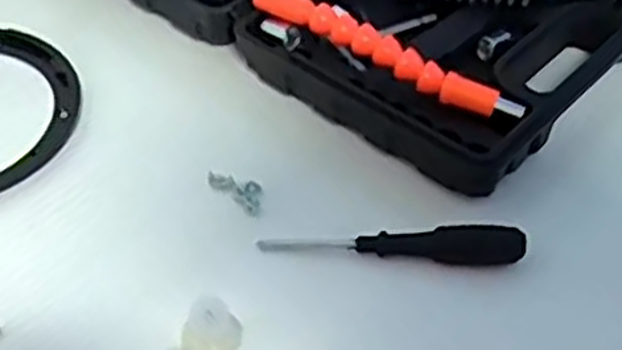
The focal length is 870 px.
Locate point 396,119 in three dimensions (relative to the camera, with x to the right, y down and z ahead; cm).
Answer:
(4.1, -2.6, 41.1)

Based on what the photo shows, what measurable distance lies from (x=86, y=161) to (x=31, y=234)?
5.0cm

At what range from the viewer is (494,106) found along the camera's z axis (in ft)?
1.376

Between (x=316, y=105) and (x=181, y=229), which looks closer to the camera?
(x=181, y=229)

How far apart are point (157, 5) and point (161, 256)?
176mm

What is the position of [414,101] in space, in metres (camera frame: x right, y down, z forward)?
(0.051, -0.037, 0.432)

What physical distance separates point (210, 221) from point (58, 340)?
0.085m

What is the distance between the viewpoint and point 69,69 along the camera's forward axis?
479 millimetres

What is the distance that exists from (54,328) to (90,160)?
9.9 centimetres

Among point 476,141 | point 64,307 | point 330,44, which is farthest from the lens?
point 330,44

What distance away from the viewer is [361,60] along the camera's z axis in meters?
0.445

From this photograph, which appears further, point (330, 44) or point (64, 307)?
point (330, 44)

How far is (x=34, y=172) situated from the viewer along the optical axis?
1.412 ft

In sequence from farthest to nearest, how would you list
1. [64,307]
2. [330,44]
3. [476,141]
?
[330,44], [476,141], [64,307]

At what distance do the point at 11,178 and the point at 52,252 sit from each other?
55mm

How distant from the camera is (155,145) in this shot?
446mm

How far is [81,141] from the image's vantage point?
1.460 ft

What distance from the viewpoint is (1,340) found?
0.362m

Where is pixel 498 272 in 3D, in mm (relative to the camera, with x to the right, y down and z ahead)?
(84, 43, 379)

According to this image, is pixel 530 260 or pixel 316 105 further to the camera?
pixel 316 105

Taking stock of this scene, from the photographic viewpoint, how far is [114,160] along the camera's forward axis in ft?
1.430

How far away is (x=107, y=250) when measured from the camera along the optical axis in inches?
15.42

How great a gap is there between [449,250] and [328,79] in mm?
107
